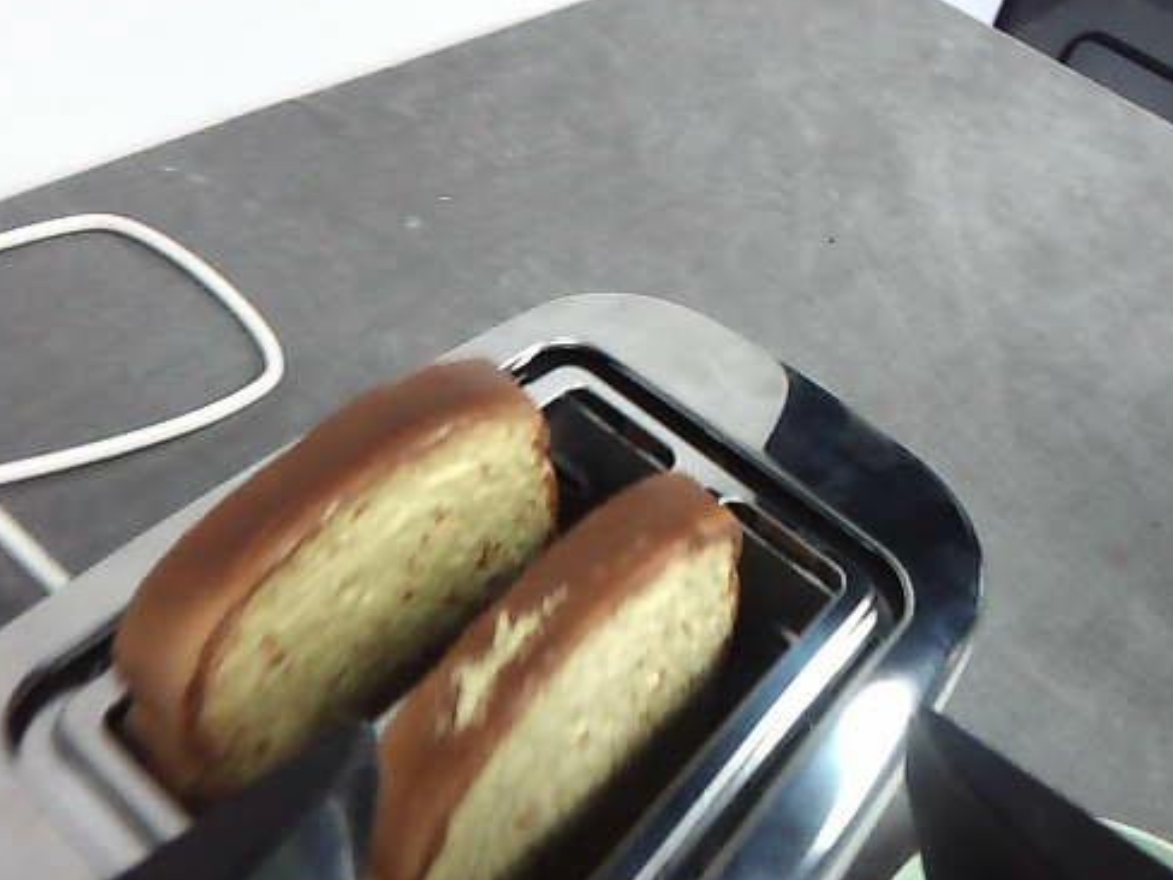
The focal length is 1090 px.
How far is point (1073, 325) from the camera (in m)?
0.682
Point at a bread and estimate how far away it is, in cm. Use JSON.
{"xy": [294, 611], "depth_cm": 20.6}
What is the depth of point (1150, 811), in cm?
46.1
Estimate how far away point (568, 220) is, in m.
0.651
